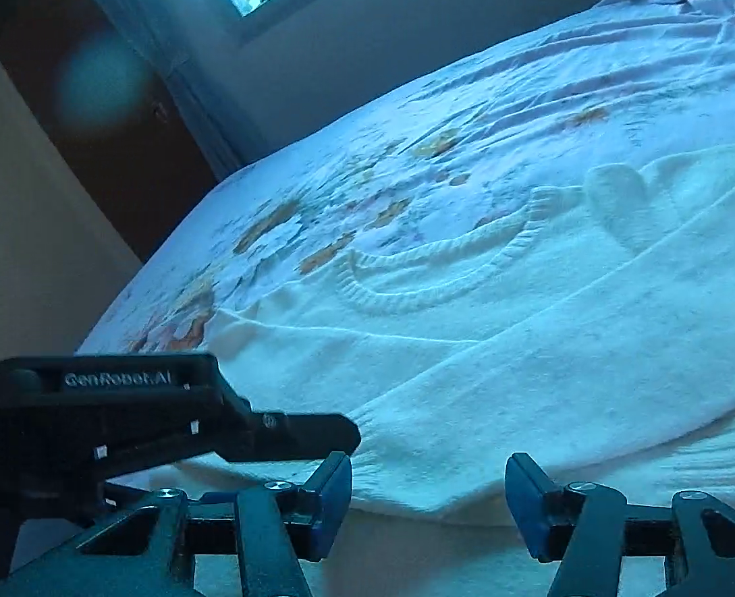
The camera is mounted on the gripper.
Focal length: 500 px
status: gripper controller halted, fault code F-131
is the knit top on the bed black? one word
Cream
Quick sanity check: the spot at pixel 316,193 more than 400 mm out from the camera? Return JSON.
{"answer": true}
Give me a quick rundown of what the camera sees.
A cream knit sweater is laid out on a bed with a floral sheet, with its sleeves folded across the front. Black gripper parts are in the foreground, including an arm marked GenRobot.AI. A curtain, a dark brown panel and part of a bright window are in the background.
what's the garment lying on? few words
A bed with a floral sheet
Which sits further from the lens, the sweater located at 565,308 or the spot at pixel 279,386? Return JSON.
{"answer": "spot at pixel 279,386"}
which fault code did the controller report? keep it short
Fault code F-131
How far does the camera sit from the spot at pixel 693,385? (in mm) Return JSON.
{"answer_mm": 159}
